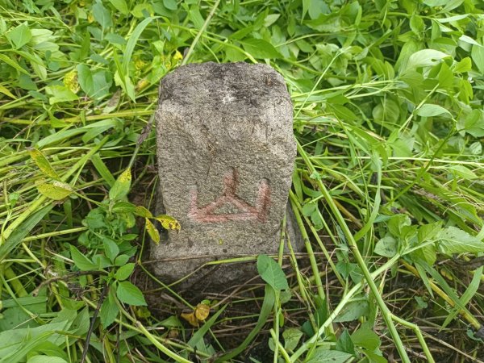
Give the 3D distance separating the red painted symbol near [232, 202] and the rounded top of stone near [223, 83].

They're about 17.7 cm apart.

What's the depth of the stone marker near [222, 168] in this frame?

101.2 cm from the camera.

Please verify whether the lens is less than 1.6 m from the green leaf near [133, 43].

Yes

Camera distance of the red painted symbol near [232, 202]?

Roughly 106.7 cm.

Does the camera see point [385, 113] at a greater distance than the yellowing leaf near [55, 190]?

Yes

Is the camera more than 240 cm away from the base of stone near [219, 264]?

No

